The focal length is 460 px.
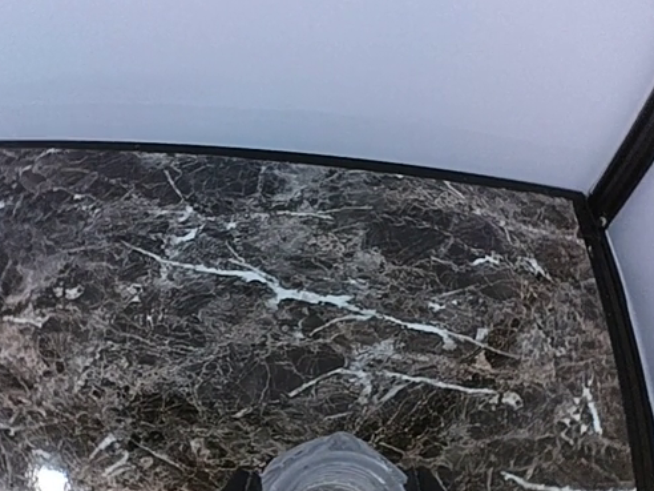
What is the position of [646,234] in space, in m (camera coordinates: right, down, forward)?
(0.333, -0.013, 0.394)

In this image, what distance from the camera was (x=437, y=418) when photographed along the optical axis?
289 mm

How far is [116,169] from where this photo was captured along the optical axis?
0.415 m

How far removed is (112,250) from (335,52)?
25.5cm

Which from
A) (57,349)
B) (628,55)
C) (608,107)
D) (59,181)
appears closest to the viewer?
(57,349)

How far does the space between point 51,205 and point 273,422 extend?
29.4 cm

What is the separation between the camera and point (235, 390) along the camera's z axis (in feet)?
0.962

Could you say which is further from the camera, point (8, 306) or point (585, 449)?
point (8, 306)

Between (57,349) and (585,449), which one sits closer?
(585,449)

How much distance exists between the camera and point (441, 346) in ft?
1.059

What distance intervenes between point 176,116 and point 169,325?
0.743ft

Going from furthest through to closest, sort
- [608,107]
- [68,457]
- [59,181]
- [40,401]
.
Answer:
[59,181] > [608,107] > [40,401] > [68,457]

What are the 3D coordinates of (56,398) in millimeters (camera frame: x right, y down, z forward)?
(-194, 108, 274)

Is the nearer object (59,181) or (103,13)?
(103,13)

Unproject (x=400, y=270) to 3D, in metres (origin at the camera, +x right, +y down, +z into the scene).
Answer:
(0.059, 0.020, 0.362)

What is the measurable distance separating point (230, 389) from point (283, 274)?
0.100 meters

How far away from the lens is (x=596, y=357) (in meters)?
0.321

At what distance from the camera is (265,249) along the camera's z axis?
14.42 inches

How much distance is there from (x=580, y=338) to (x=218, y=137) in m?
0.391

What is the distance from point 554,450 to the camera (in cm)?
27.4

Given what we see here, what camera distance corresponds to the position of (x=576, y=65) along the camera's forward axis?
34.9cm

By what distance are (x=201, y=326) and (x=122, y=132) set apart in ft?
0.856

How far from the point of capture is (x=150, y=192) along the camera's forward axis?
15.67 inches
